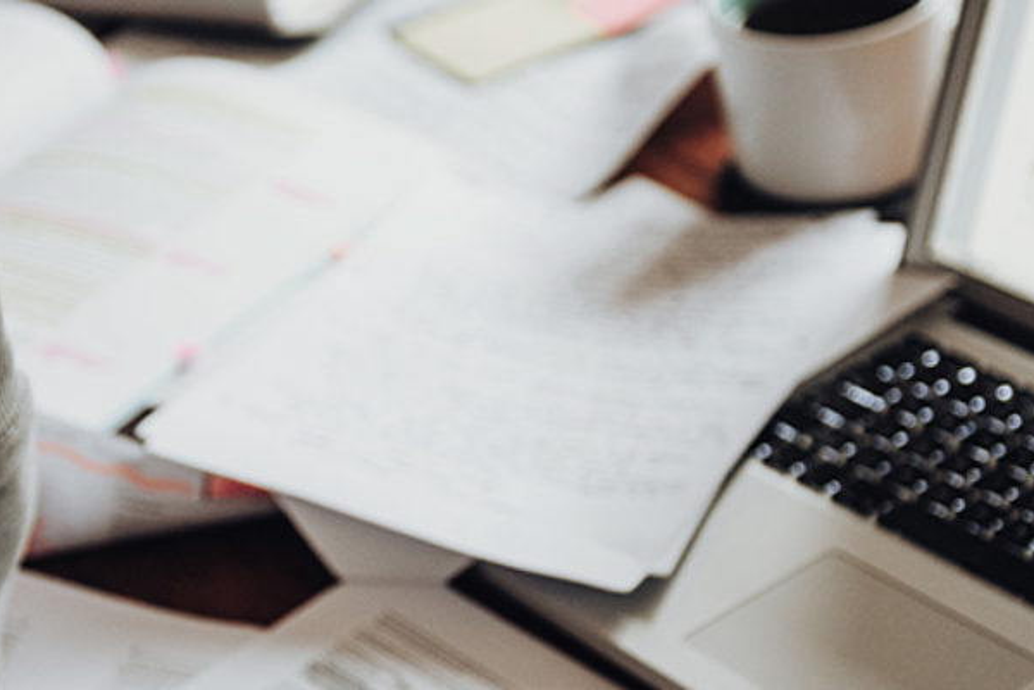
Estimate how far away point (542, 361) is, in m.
0.715
